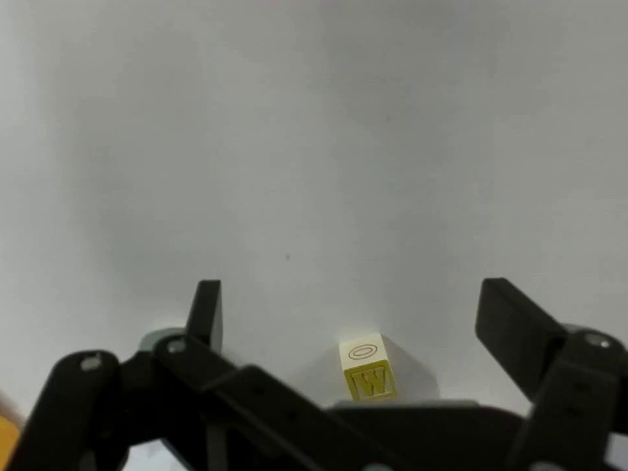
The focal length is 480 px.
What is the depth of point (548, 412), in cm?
8.5
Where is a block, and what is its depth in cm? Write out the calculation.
Pixel: (365, 362)
Edge pixels: (344, 376), (390, 364)
Apparent size = sqrt((390 - 344)^2 + (376 - 364)^2) = 48 px
Physical size: about 3.0 cm
Distance = focal length * physical size / apparent size = 480 * 3.0 / 48 = 30.0 cm
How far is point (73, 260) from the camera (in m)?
0.323
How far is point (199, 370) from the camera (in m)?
0.105
